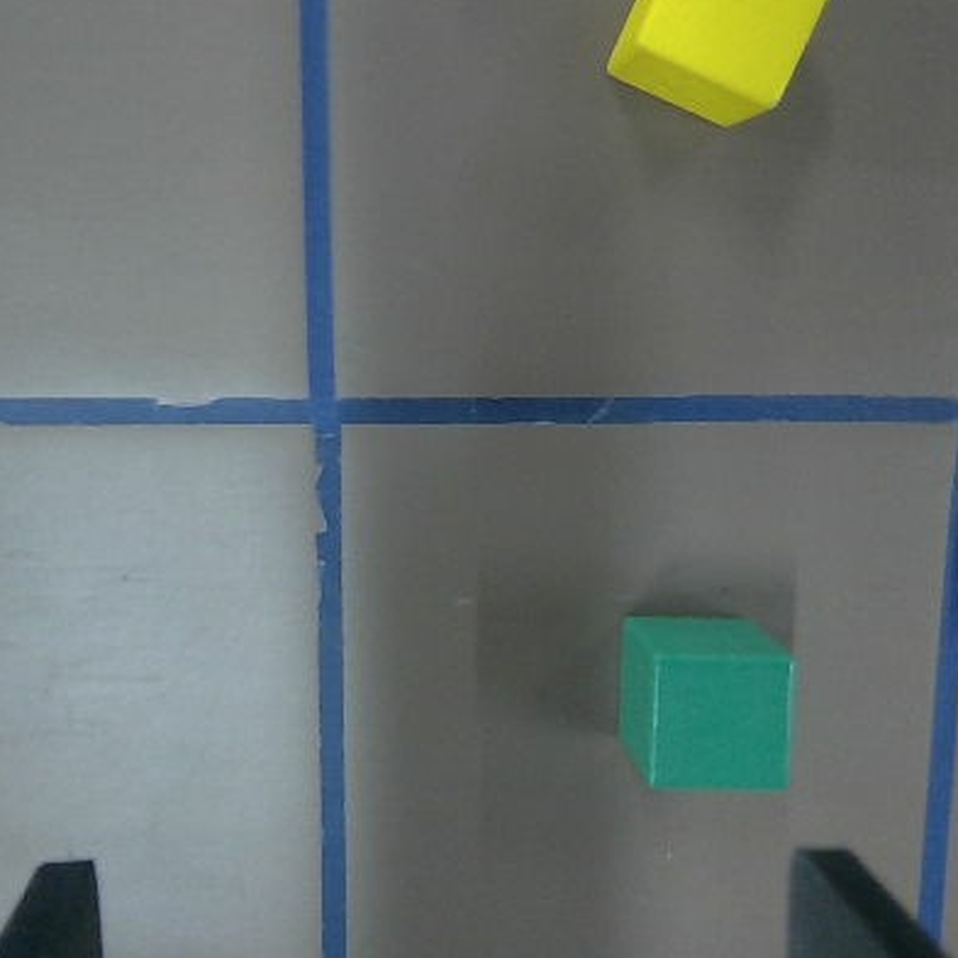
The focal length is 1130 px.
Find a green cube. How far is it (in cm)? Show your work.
Pixel: (708, 703)
Edge pixels: (623, 699), (793, 708)
Size in the image = √((793 - 623)² + (708 - 699)²) = 170 px
Real size ≈ 5.9 cm
Depth = focal length × real size / size in the image = 1130 × 5.9 / 170 = 39.2 cm
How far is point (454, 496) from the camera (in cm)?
42.5
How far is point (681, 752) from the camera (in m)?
0.388
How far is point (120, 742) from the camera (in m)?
0.442
